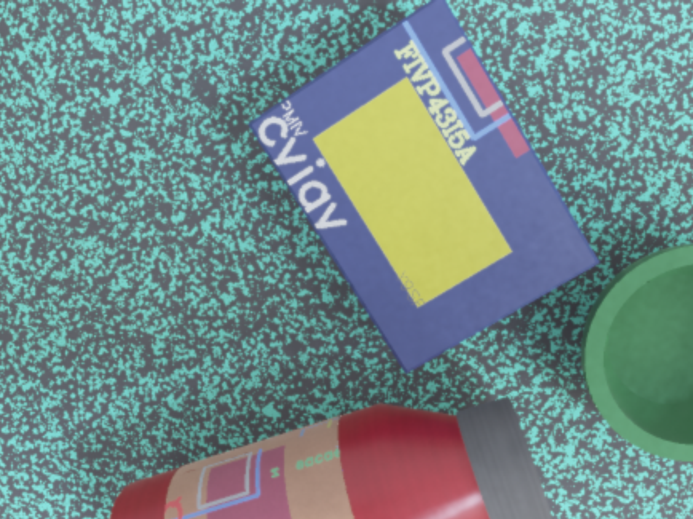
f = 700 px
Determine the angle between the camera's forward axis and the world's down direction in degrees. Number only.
9
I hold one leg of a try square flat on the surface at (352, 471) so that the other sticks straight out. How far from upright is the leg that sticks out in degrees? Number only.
46
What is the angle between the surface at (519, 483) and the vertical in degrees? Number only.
82
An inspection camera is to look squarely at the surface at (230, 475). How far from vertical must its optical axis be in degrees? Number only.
68
